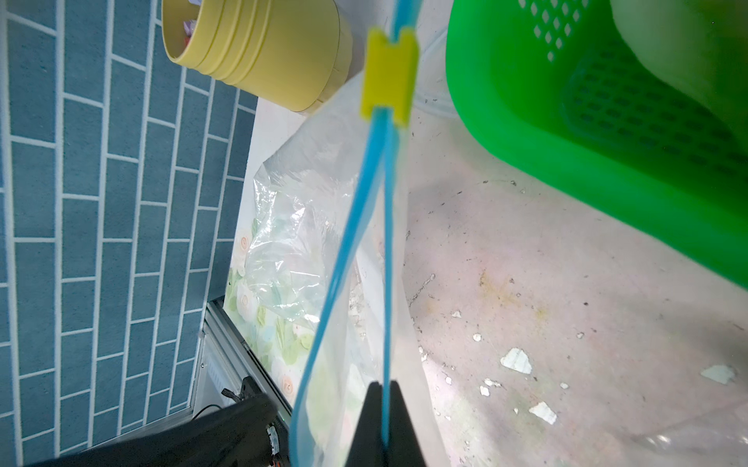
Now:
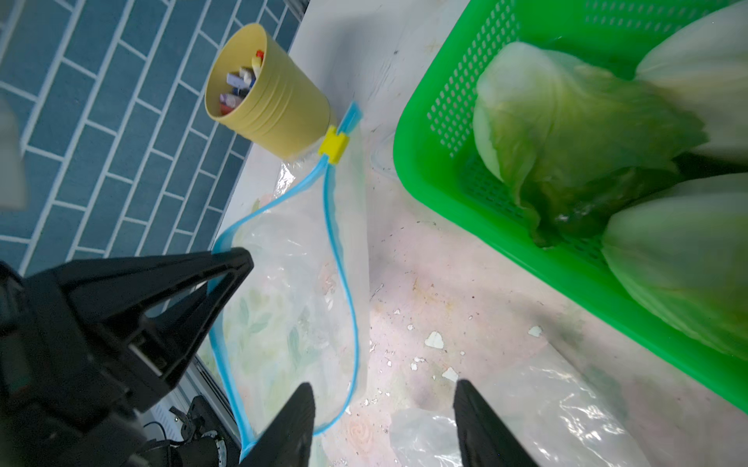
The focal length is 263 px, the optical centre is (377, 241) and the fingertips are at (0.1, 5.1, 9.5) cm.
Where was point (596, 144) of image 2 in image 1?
out of view
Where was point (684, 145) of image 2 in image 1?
out of view
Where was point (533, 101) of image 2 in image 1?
out of view
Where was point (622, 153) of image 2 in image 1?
out of view
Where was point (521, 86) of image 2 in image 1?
out of view
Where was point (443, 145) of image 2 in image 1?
[538, 37]
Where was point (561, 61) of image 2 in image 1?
out of view
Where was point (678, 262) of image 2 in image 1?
out of view
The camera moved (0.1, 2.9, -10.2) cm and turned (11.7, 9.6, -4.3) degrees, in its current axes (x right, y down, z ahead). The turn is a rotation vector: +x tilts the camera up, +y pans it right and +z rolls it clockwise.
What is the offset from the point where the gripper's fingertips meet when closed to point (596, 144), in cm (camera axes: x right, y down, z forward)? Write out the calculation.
Match in image 1: out of view, so can't triangulate
Depth ≈ 17.1 cm
Right of the camera ≈ 14.2 cm
Down from the camera ≈ -6.0 cm
Offset = (right, down, depth) - fingertips = (14.2, -6.0, 17.1) - (0.1, 5.1, 9.5) = (14.1, -11.1, 7.6) cm
Between the fingers? no
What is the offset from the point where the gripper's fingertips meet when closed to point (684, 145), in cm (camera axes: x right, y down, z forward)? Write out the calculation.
Match in image 1: out of view, so can't triangulate
Depth ≈ 16.6 cm
Right of the camera ≈ 19.4 cm
Down from the camera ≈ -5.8 cm
Offset = (right, down, depth) - fingertips = (19.4, -5.8, 16.6) - (0.1, 5.1, 9.5) = (19.3, -10.9, 7.1) cm
Between the fingers? no
